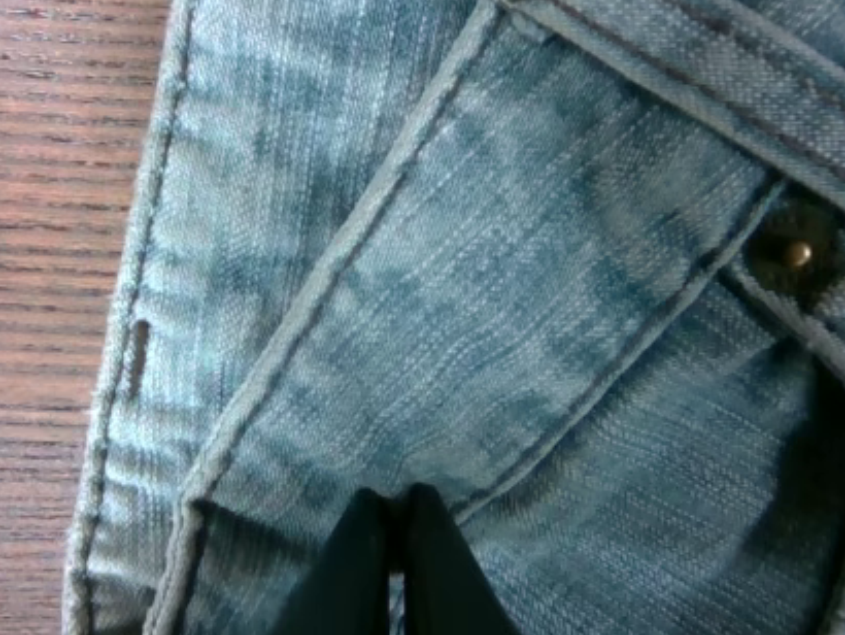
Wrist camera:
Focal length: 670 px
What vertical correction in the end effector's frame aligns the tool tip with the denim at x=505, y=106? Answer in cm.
up: 5.7 cm
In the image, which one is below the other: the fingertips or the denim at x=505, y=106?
the fingertips
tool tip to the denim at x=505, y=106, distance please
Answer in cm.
5.8 cm
